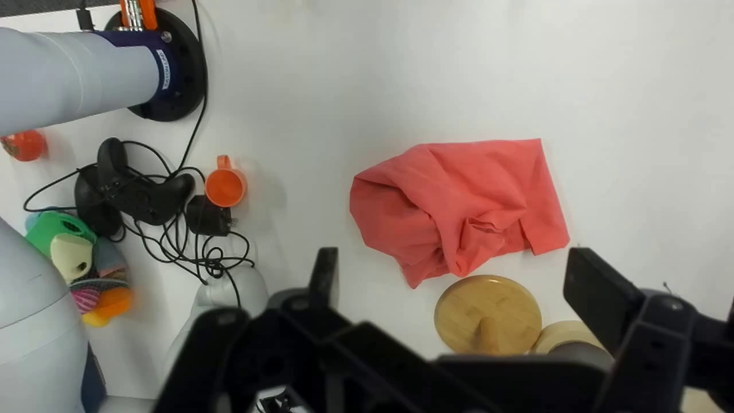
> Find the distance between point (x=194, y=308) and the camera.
26.9in
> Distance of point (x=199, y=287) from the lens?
28.2in
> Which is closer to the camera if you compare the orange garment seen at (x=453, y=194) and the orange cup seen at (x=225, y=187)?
the orange garment
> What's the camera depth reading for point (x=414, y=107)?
22.7in
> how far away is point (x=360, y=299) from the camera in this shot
28.8in
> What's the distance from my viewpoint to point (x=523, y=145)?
21.4in
